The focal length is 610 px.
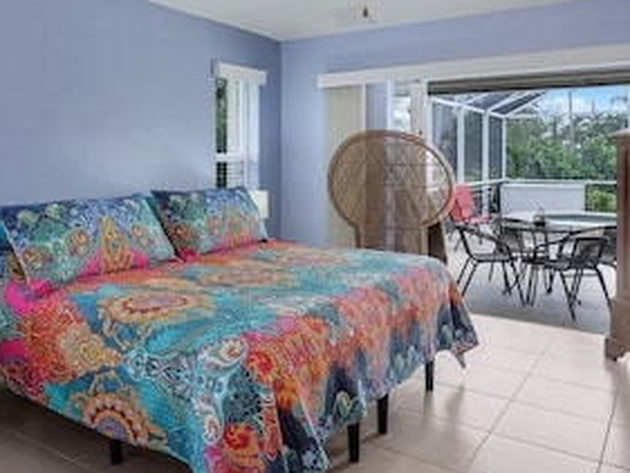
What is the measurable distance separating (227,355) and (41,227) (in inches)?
55.1

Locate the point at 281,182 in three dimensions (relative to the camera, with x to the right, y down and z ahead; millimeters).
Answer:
(-351, -540, 5847)

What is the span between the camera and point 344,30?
5.23 m

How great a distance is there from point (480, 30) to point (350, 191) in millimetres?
1689

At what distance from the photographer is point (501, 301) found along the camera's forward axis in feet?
18.5

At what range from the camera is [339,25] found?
506 cm

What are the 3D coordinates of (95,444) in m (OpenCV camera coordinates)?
(-1.02, 0.94, 2.81)

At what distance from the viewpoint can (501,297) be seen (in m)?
5.82

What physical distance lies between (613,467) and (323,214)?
10.8 ft

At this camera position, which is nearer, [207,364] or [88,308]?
[207,364]

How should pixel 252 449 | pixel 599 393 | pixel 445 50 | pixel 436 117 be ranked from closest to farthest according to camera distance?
pixel 252 449 < pixel 599 393 < pixel 445 50 < pixel 436 117

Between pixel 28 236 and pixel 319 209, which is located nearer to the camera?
pixel 28 236

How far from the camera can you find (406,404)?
3409mm

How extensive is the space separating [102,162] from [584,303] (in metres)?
4.24

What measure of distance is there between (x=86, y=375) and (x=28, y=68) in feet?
6.38

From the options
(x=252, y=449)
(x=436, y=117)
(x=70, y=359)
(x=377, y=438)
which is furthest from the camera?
(x=436, y=117)

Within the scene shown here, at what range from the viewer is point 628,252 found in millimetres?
3970

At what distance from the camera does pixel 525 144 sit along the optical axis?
9.29 metres

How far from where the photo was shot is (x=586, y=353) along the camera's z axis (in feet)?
14.0

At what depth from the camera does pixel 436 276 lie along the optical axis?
3476 millimetres

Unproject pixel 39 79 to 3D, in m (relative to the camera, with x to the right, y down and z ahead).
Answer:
(-1.67, -0.95, 3.39)

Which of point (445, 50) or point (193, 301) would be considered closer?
point (193, 301)

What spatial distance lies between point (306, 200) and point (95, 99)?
8.05 ft
